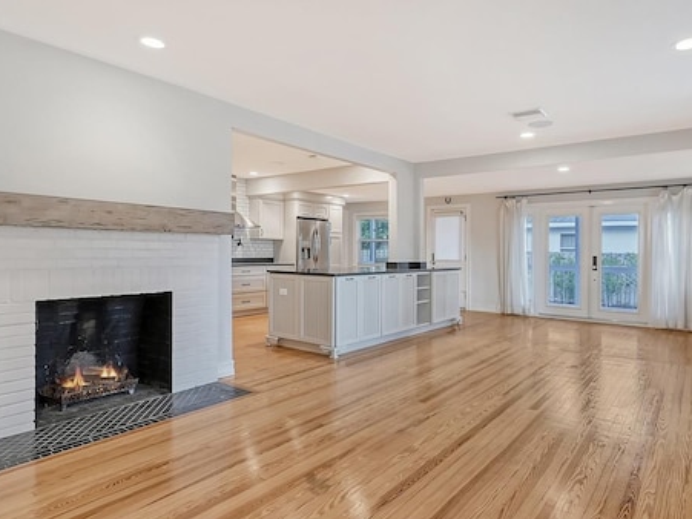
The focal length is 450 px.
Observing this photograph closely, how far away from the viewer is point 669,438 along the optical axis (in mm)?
2893

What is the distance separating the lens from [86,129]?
3.23 metres

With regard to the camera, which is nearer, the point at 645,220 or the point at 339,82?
the point at 339,82

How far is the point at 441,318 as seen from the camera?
7.01m

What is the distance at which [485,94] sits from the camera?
3.89 metres

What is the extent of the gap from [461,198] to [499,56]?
641 cm

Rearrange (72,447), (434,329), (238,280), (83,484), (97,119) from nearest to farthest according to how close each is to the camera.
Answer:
(83,484) < (72,447) < (97,119) < (434,329) < (238,280)

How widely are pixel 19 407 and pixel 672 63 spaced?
16.5 feet

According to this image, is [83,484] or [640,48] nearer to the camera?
[83,484]

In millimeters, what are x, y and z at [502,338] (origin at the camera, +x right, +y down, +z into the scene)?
(2197, 1102, 6275)

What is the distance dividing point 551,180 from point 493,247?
81.1 inches

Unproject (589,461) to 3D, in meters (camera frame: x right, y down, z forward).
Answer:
(1.39, 1.15, 2.56)

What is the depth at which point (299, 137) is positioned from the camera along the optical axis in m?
4.95

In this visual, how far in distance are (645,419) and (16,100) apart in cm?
482

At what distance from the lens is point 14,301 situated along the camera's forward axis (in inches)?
112

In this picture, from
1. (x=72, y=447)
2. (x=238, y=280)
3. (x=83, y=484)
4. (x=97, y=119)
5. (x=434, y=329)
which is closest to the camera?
(x=83, y=484)

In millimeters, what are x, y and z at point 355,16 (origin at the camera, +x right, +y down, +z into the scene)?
(57, -1431, 2610)

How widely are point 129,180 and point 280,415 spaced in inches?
83.9

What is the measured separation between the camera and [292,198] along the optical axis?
9308 millimetres

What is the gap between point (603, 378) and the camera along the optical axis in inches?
169

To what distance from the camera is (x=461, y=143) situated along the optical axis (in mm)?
5683

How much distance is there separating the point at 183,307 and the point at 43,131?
5.38ft
